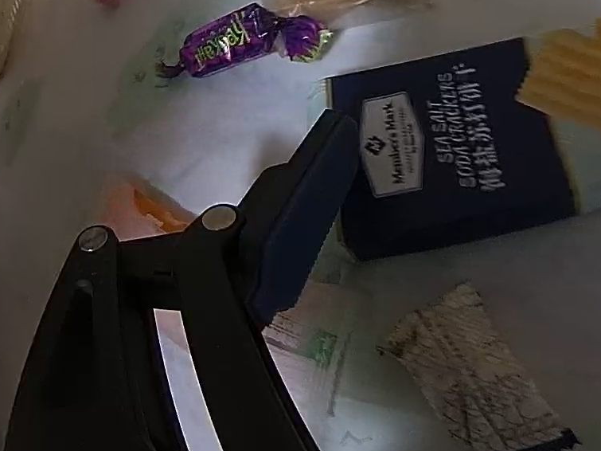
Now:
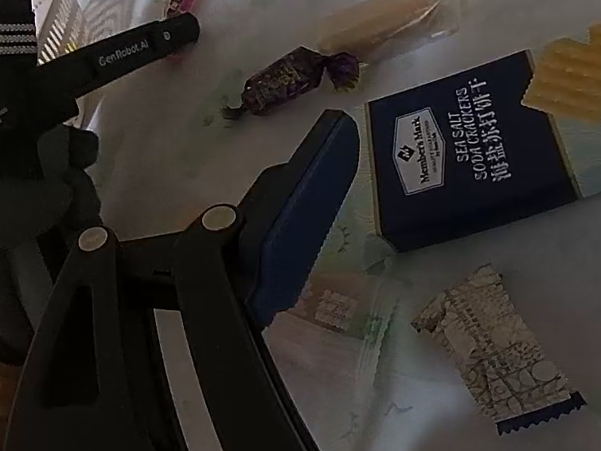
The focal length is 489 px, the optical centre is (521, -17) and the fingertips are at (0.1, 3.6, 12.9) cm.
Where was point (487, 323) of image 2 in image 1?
[471, 353]
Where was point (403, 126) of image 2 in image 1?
[372, 111]
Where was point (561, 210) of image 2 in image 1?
[554, 226]
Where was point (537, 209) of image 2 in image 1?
[528, 223]
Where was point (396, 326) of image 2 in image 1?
[354, 346]
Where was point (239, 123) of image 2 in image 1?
[174, 83]
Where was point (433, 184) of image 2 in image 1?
[409, 186]
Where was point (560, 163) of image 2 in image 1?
[561, 175]
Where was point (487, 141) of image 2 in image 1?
[475, 140]
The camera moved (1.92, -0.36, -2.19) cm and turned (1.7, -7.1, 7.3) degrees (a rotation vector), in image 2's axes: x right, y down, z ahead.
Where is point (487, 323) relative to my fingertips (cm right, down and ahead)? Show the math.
Same point in image 1: (471, 353)
Lens distortion: large, but it mostly cancels out here
Corrected for the turn = (471, 353) rotated by (-1.7, 7.1, -7.3) degrees = (581, 376)
Disparity in x = 581 − 487 = 94 px
Pixels from centre = 581 − 521 = 60 px
Depth = (focal length × move right − pixels from centre × move ahead) / disparity = (489 × 1.92 − 60 × (-2.19)) / 94 = (938.88 − (-131.4)) / 94 = 1070.28 / 94 = 11.4 cm
Right of the camera ≈ -0.9 cm
Down from the camera ≈ 9.6 cm
From the fingertips = (right, down, depth) − fingertips = (-0.9, 9.6, 11.4) − (0.1, 3.6, 12.9) = (-1.0, 6.0, -1.5) cm
Between the fingers? no
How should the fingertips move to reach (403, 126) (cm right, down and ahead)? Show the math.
Same point in image 1: (372, 111)
Lens distortion: small
Corrected for the turn = (372, 111) rotated by (-1.7, 7.1, -7.3) degrees = (453, 137)
Disparity in x = 453 − 403 = 50 px
Pixels from centre = 453 − 521 = -68 px
Depth = (focal length × move right − pixels from centre × move ahead) / disparity = (489 × 1.92 − (-68) × (-2.19)) / 50 = (938.88 − 148.92) / 50 = 789.96 / 50 = 15.8 cm
Right of the camera ≈ -4.0 cm
Down from the camera ≈ 4.9 cm
From the fingertips = (right, down, depth) − fingertips = (-4.0, 4.9, 15.8) − (0.1, 3.6, 12.9) = (-4.1, 1.3, 2.9) cm
Between the fingers? no
